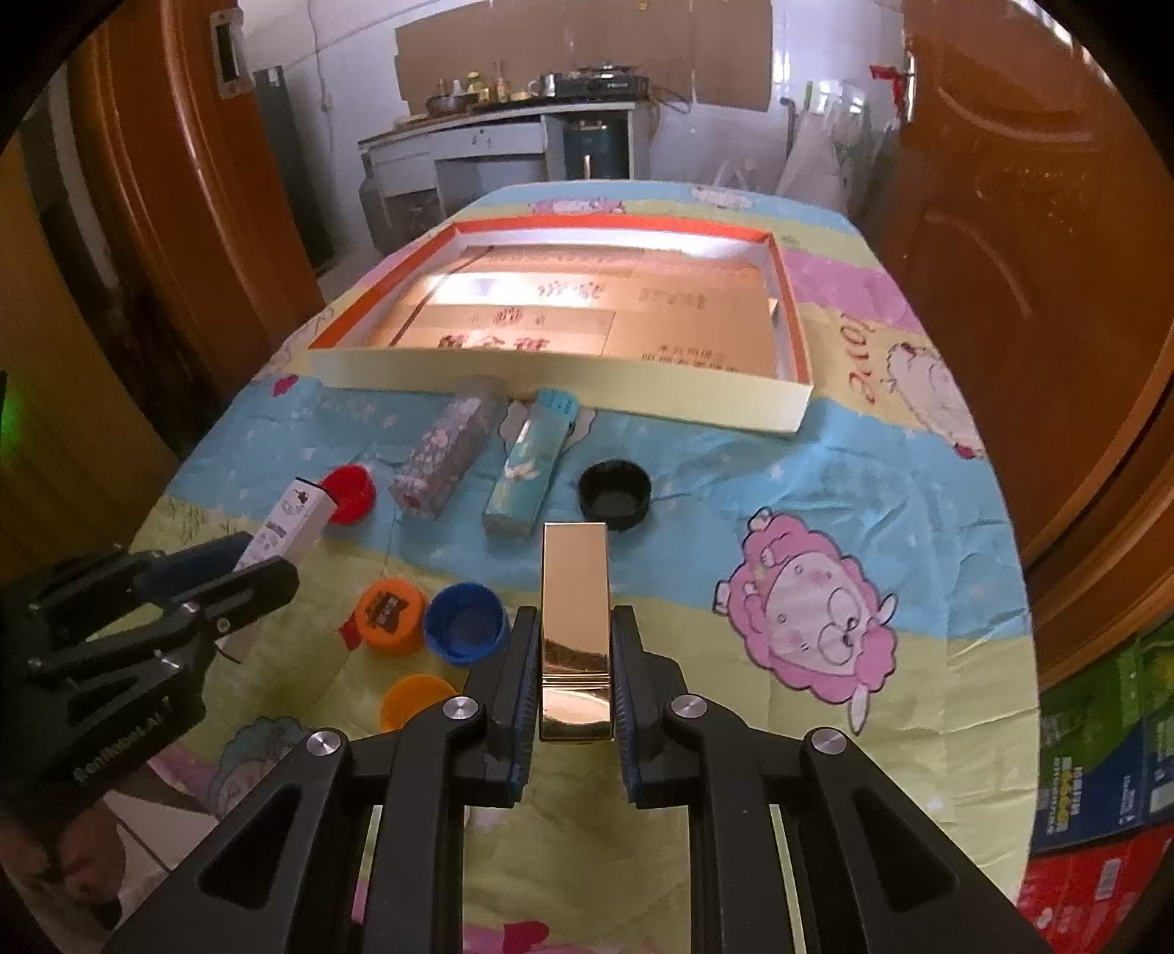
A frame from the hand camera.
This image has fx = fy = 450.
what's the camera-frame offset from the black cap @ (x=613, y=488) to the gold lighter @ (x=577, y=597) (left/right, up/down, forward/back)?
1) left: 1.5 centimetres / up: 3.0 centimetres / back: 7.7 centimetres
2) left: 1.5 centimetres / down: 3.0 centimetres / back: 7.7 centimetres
2
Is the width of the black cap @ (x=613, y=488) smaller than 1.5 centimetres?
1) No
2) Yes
1
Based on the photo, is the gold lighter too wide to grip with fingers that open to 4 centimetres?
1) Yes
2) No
2
